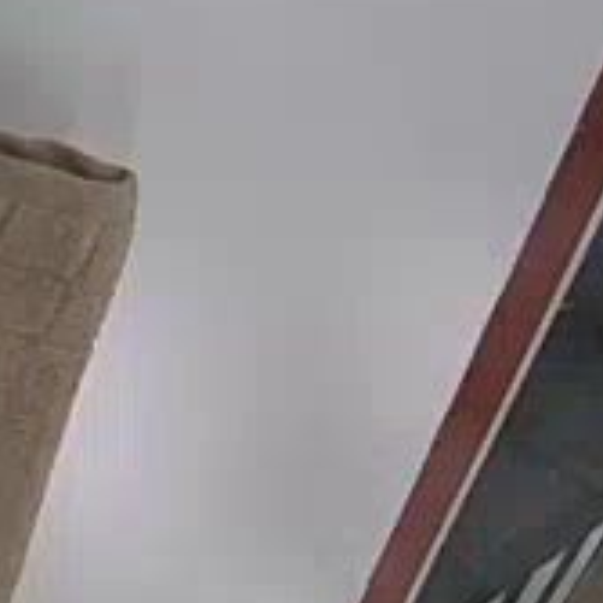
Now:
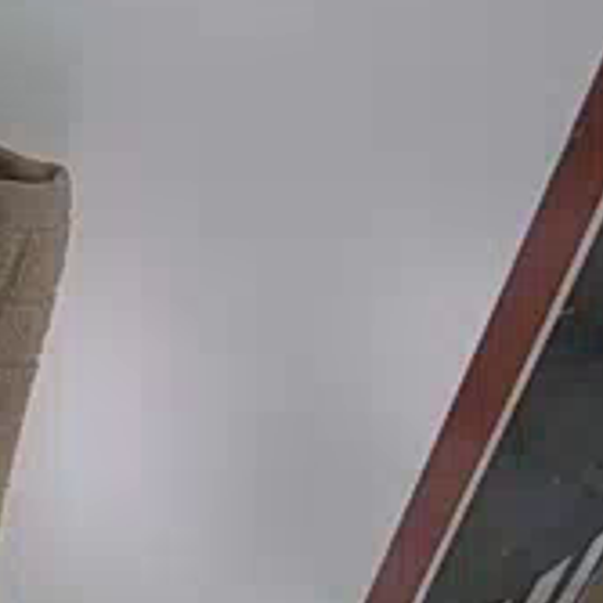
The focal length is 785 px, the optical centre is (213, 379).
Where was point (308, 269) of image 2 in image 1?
[325, 255]
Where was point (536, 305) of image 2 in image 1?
[535, 299]
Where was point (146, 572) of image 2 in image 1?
[166, 543]
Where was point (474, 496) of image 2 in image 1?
[472, 488]
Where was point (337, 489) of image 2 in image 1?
[346, 469]
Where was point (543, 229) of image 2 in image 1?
[544, 224]
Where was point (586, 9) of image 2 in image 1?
[592, 10]
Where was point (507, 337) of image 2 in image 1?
[506, 331]
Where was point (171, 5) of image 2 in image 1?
[208, 6]
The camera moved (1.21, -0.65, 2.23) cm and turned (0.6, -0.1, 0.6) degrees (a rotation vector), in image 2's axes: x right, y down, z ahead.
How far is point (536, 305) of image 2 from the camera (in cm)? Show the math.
Match in image 1: (535, 299)
Lens distortion: small
Corrected for the turn = (535, 299) rotated by (-0.6, 0.1, -0.6) degrees = (535, 304)
Shift in x = 535 − 536 = -1 px, too small to triangulate
Depth by eye ≈ 290.8 cm
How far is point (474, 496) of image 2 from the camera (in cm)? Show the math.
Match in image 1: (472, 488)
Lens distortion: small
Corrected for the turn = (472, 488) rotated by (-0.6, 0.1, -0.6) degrees = (475, 494)
Shift in y = 494 − 496 = -2 px, too small to triangulate
Depth by eye ≈ 339.3 cm
